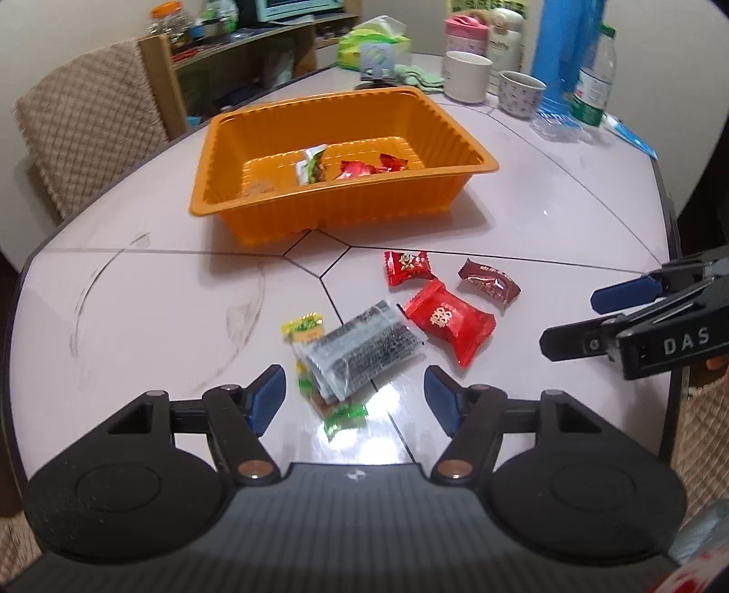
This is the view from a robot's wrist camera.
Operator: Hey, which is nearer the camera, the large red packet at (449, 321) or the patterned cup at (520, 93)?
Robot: The large red packet.
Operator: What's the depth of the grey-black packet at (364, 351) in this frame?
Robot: Approx. 8.3 inches.
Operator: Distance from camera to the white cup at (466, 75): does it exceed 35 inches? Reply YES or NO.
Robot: NO.
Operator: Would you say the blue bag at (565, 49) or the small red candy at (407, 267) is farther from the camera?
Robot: The blue bag.
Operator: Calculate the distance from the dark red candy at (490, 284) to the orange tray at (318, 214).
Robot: Approx. 6.3 inches.
